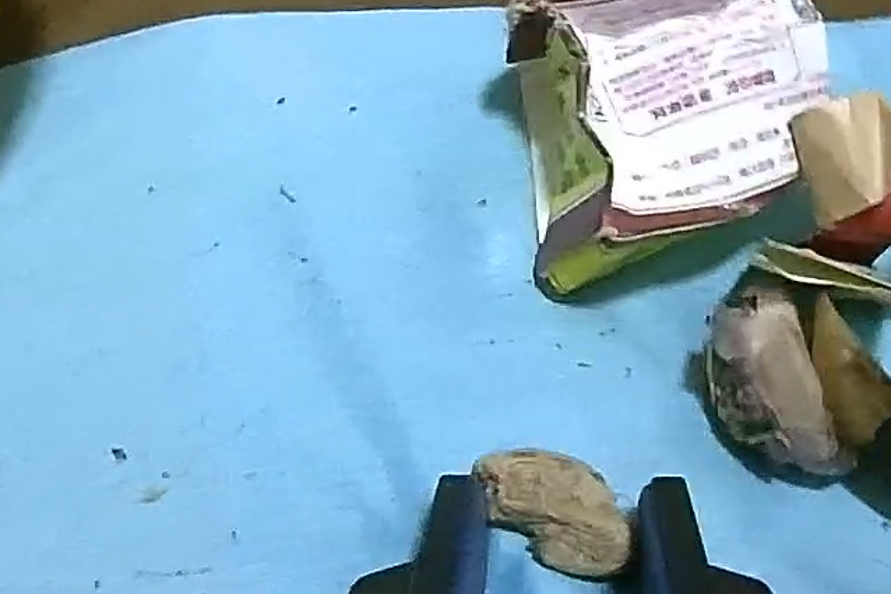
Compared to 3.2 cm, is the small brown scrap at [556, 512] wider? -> no
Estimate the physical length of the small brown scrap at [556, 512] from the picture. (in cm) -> 2.5
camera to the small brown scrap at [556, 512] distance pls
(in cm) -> 11.7
